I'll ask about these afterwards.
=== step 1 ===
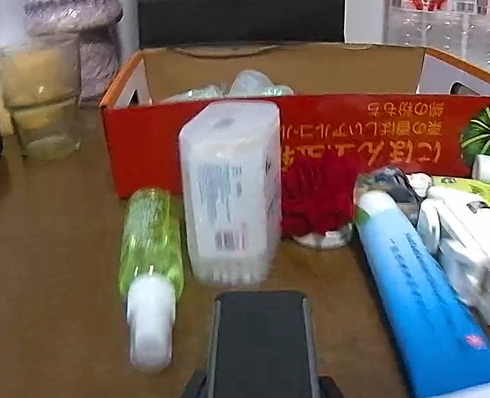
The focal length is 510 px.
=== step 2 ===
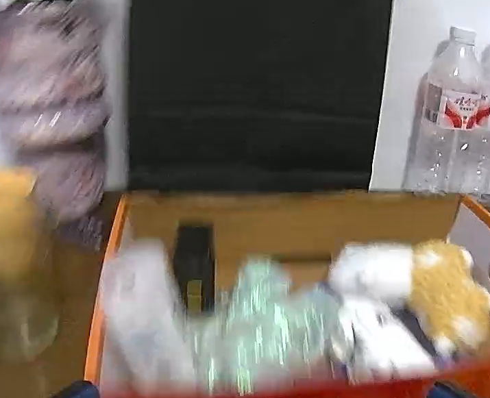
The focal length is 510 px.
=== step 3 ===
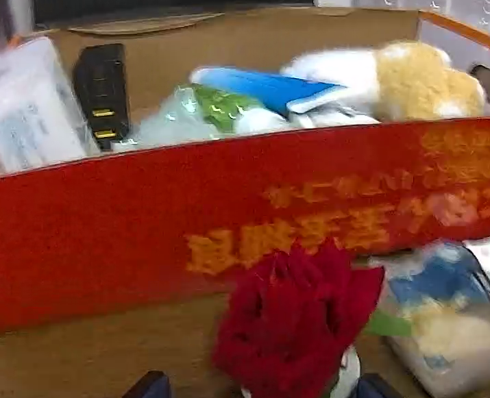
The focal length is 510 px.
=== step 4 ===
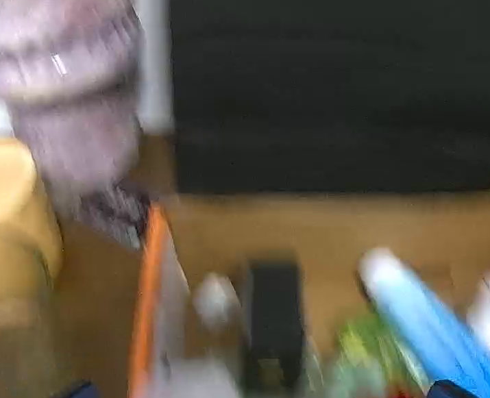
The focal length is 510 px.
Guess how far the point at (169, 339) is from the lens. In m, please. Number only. 0.25
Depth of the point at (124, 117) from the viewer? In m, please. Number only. 0.40
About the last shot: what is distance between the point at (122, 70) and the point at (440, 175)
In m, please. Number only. 0.25
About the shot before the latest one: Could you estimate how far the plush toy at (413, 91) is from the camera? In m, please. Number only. 0.29
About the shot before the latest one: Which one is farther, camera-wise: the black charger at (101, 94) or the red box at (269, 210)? black charger
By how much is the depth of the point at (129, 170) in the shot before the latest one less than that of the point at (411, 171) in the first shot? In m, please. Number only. 0.21
